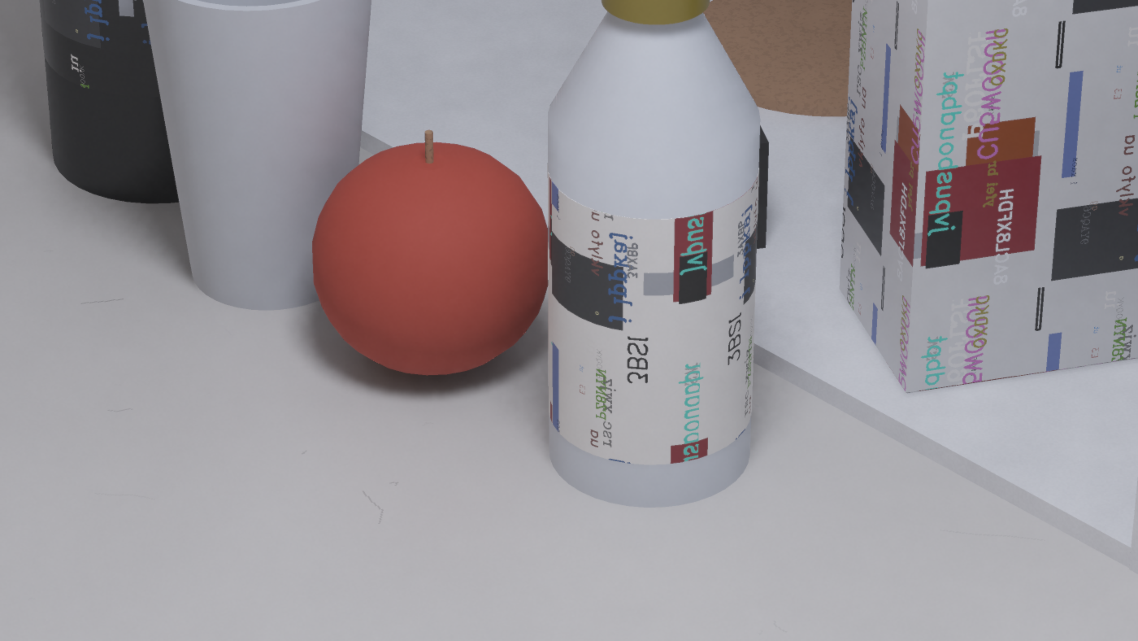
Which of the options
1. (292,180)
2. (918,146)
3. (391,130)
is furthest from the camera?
(391,130)

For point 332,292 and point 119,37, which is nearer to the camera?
point 332,292

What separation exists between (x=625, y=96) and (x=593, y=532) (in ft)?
0.43

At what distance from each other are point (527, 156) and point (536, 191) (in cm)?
2.4

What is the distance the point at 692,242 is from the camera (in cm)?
103.4

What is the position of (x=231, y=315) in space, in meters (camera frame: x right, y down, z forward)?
(-0.106, -0.002, 1.169)

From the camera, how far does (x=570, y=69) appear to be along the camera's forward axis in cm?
129.3

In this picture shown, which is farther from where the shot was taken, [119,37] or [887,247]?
[119,37]

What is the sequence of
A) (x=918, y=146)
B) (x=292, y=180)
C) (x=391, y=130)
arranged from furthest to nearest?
(x=391, y=130), (x=292, y=180), (x=918, y=146)

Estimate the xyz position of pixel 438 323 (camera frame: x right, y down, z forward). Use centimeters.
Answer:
(-3.9, 0.1, 110.3)

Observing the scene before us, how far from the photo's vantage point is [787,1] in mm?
1329

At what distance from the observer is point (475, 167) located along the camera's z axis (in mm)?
1116

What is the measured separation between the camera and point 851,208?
1.14 meters

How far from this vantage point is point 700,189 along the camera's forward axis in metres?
1.03

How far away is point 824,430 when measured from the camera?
111.3 cm

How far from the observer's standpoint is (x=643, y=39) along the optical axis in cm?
101.7

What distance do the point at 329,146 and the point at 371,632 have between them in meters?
0.18

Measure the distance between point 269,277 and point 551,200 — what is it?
5.75 inches

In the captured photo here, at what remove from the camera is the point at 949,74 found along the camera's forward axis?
106.2cm

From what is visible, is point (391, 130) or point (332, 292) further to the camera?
point (391, 130)

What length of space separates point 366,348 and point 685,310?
12.0cm

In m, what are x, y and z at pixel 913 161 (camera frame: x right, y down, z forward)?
(0.100, -0.046, 1.079)

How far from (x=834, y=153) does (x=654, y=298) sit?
0.22 metres
